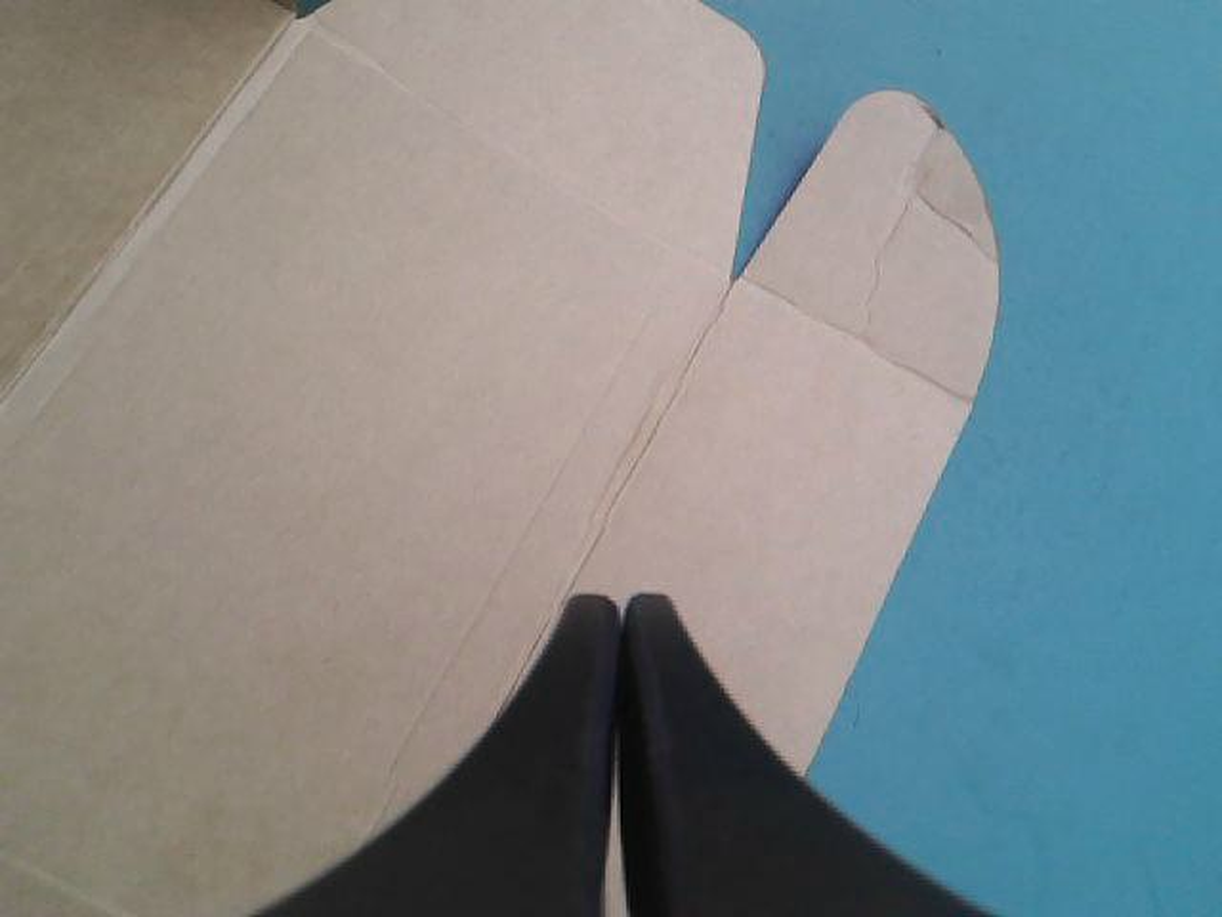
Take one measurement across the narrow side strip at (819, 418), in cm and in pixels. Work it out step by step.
Physical size ≈ 9.9 cm
Edge pixels: (696, 358), (938, 476)
Apparent size = √((938 - 696)² + (476 - 358)²) = 269 px
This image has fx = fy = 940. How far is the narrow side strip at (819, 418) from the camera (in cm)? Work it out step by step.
Distance from the camera = focal length × physical size / apparent size = 940 × 9.9 / 269 = 34.6 cm
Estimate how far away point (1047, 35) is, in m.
0.396
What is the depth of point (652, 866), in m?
0.074
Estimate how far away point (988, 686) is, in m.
0.331
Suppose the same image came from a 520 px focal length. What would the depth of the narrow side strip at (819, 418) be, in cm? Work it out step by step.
Distance from the camera = focal length × physical size / apparent size = 520 × 9.9 / 269 = 19.1 cm
